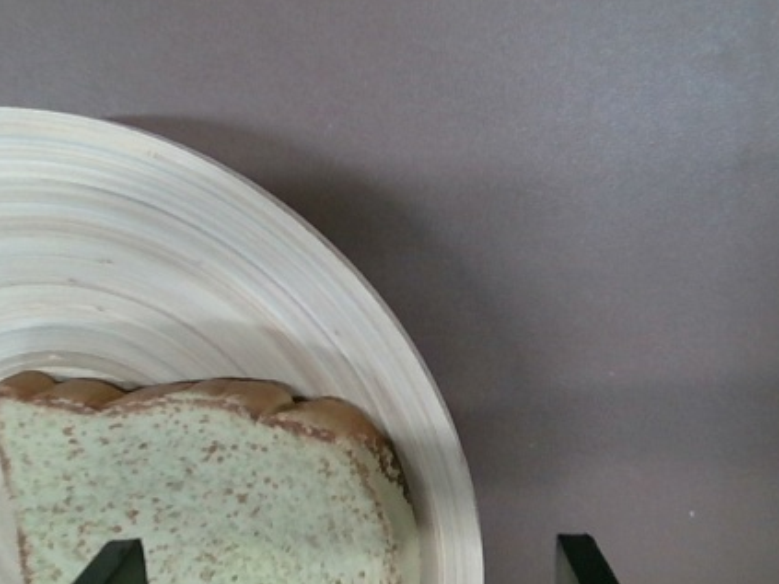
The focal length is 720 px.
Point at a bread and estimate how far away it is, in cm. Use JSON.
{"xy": [266, 500], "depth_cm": 22.2}
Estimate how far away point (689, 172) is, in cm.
23.7
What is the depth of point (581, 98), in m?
0.235
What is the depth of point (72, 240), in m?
0.230
